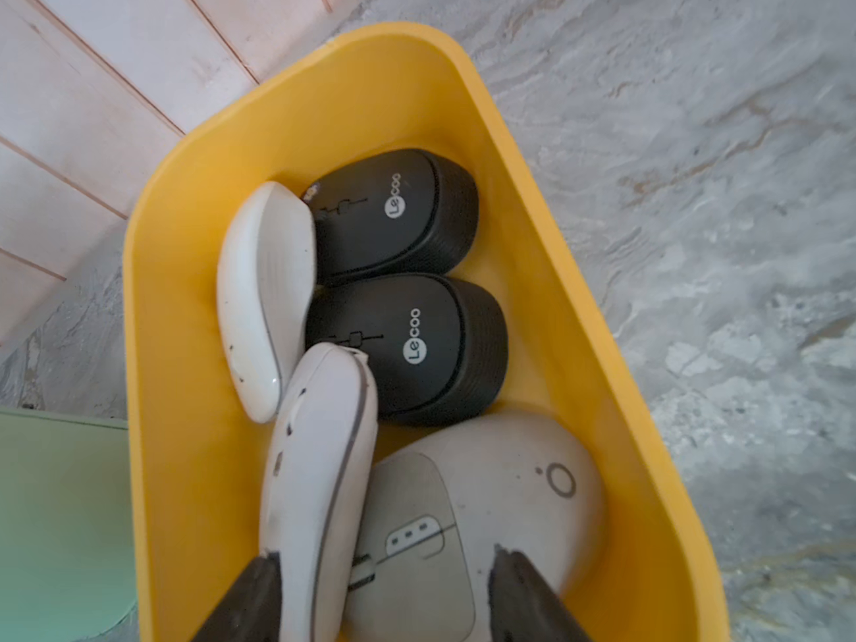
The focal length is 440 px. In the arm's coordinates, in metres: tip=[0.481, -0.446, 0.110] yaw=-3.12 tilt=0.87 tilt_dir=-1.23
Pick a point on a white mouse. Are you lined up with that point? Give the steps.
White mouse: at (320, 495)
Spot straight below the gripper: (436, 546)
Gap right in the image ≈ -0.028 m
Gap up in the image ≈ 0.014 m
Image right, in the arm's axes = (cos(yaw), sin(yaw)) = (cos(-3.12), sin(-3.12)) = (-1.000, -0.022)
Image up, in the arm's axes = (-sin(yaw), cos(yaw)) = (0.022, -1.000)
Move = gap right · image right + gap up · image up = -0.028 · (-1.000, -0.022) + 0.014 · (0.022, -1.000) = (0.028, -0.013) m
Goal = tip + move = (0.481, -0.446) + (0.028, -0.013) = (0.509, -0.459) m
Distance to move = √(0.028² + (-0.013)²) = 0.031 m
Lined up (within 0.02 m)? 0.031 ≥ 0.02, so no
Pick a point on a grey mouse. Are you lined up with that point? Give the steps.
Grey mouse: at (505, 504)
Spot straight below the gripper: (436, 546)
Gap right in the image ≈ 0.020 m
Gap up in the image ≈ 0.011 m
Image right, in the arm's axes = (cos(yaw), sin(yaw)) = (cos(-3.12), sin(-3.12)) = (-1.000, -0.022)
Image up, in the arm's axes = (-sin(yaw), cos(yaw)) = (0.022, -1.000)
Move = gap right · image right + gap up · image up = 0.020 · (-1.000, -0.022) + 0.011 · (0.022, -1.000) = (-0.020, -0.011) m
Goal = tip + move = (0.481, -0.446) + (-0.020, -0.011) = (0.461, -0.457) m
Distance to move = √((-0.020)² + (-0.011)²) = 0.023 m
Lined up (within 0.02 m)? 0.023 ≥ 0.02, so no
